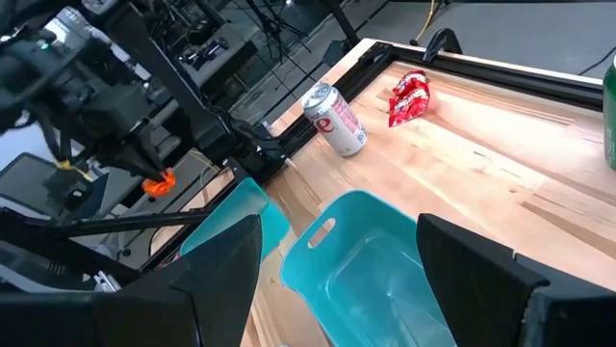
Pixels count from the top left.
the spot at pixel [54, 217] or the spot at pixel [184, 143] farther away: The spot at pixel [54, 217].
the spot at pixel [350, 41] distance from viewpoint: 2.66 m.
closest between the spot at pixel [368, 21] and the spot at pixel [212, 13]: The spot at pixel [212, 13].
the spot at pixel [528, 133] depth: 0.38 m.
